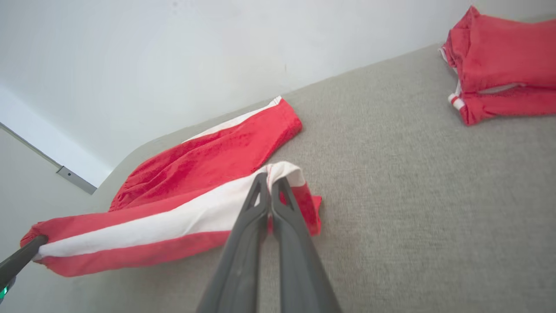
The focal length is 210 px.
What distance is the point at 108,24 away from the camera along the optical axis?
58.1 centimetres

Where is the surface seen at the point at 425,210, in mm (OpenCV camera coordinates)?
(117, 30, 167)

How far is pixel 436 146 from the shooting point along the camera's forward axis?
19.8 centimetres

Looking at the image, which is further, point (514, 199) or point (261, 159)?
point (261, 159)

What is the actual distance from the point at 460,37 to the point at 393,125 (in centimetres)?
14.1

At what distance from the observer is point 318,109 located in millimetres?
331

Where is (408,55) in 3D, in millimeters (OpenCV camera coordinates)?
(214, -193, 343)

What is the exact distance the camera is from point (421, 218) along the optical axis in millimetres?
164

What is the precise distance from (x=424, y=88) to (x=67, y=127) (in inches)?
54.11

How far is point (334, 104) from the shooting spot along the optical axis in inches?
12.68

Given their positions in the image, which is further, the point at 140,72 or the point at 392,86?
the point at 140,72

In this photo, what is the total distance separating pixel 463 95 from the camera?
20.4cm

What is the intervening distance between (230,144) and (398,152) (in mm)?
241

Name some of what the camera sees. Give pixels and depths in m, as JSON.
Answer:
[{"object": "folded garment", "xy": [504, 65], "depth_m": 0.183}]

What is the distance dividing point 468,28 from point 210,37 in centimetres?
53.7

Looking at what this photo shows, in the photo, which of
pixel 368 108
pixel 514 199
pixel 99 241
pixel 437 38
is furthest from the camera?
pixel 437 38

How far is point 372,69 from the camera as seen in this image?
1.168 feet

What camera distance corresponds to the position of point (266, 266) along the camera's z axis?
0.634 ft
